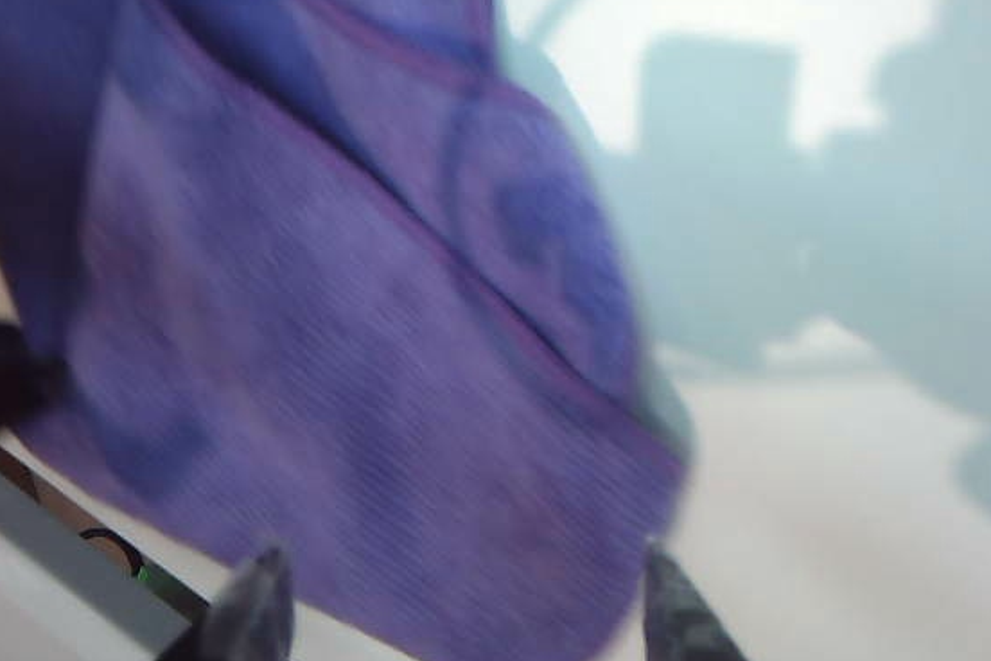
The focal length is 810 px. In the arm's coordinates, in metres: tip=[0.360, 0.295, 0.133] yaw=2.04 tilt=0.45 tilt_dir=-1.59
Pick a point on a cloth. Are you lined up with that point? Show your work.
Cloth: pixel (322, 343)
Where the gripper would land: (673, 283)
Offset right in the image ≈ -0.081 m
Offset up in the image ≈ -0.024 m
Image right, in the arm's axes = (cos(yaw), sin(yaw)) = (cos(2.04), sin(2.04)) = (-0.452, 0.892)
Image up, in the arm's axes = (-sin(yaw), cos(yaw)) = (-0.892, -0.452)
Move = offset right · image right + offset up · image up = -0.081 · (-0.452, 0.892) + (-0.024) · (-0.892, -0.452) = (0.058, -0.061) m
Target = tip + move = (0.360, 0.295) + (0.058, -0.061) = (0.418, 0.234) m
Length of the move = √(0.058² + (-0.061)²) = 0.084 m
Lined up (within 0.02 m)? 0.084 ≥ 0.02, so no
